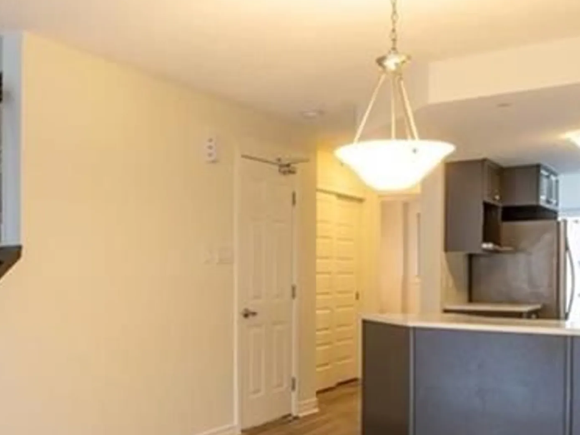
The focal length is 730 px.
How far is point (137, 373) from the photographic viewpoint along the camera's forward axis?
4145 mm

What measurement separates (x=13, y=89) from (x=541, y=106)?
9.69 ft

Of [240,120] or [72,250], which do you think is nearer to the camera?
[72,250]

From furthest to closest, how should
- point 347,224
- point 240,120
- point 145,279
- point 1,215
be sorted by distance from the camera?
point 347,224
point 240,120
point 145,279
point 1,215

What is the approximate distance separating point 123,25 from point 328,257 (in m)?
3.97

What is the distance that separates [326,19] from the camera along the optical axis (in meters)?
3.51

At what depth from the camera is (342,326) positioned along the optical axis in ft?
24.5

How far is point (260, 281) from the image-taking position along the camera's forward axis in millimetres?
5412

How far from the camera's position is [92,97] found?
3.91 m

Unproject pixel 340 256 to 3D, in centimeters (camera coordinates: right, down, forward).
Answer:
(44, 40, 731)

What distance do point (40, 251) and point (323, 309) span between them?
3869 mm

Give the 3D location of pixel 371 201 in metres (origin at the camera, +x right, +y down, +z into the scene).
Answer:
(0.80, -0.14, 8.15)

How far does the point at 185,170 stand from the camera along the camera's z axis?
4649mm

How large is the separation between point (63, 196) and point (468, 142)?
10.4 feet

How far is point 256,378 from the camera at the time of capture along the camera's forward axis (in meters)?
5.33

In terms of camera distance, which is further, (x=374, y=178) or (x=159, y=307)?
(x=159, y=307)

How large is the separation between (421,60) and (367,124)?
801 mm

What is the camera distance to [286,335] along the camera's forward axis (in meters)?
5.76

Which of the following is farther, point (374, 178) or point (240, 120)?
point (240, 120)

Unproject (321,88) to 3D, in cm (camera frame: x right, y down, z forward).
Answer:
(16, -79, 477)

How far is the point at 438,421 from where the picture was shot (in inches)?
168

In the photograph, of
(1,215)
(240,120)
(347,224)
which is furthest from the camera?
(347,224)

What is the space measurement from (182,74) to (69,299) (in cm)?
153
